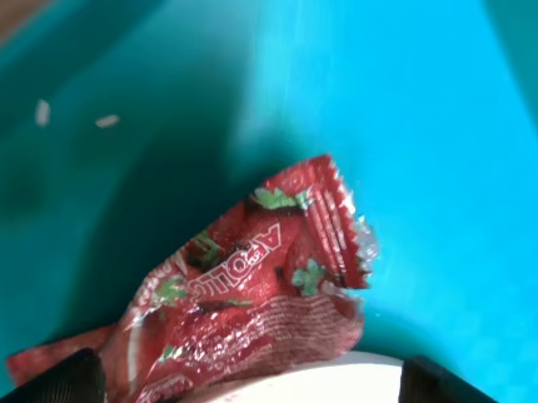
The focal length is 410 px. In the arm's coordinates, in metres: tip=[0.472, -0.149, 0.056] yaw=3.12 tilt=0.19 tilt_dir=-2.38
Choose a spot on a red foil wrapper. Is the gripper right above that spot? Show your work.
Red foil wrapper: at (243, 312)
Spot straight below the gripper: (241, 320)
Error right in the picture ≈ 0.000 m
Error up in the picture ≈ 0.003 m
Picture right, in the arm's axes = (cos(yaw), sin(yaw)) = (cos(3.12), sin(3.12)) = (-1.000, 0.022)
Picture up, in the arm's axes = (-sin(yaw), cos(yaw)) = (-0.022, -1.000)
Move = error right * picture right + error up * picture up = 0.000 * (-1.000, 0.022) + 0.003 * (-0.022, -1.000) = (0.000, -0.003) m
New position = tip + move = (0.472, -0.149) + (0.000, -0.003) = (0.472, -0.152) m
Length of the move = sqrt(0.000^2 + (-0.003)^2) = 0.003 m
Lined up (within 0.02 m)? 0.003 < 0.02, so yes
